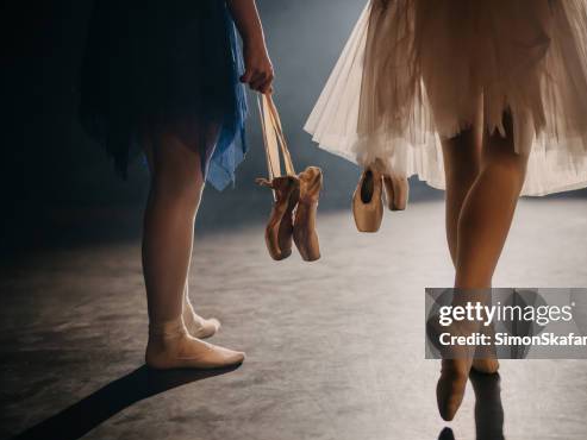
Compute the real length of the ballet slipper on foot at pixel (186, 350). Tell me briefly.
around 0.7 feet
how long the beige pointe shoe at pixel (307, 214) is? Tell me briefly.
0.7 feet, roughly.
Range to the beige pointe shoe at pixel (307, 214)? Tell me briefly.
The depth is 8.0 feet.
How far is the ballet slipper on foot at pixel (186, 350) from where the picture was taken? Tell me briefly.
7.6 feet, roughly.
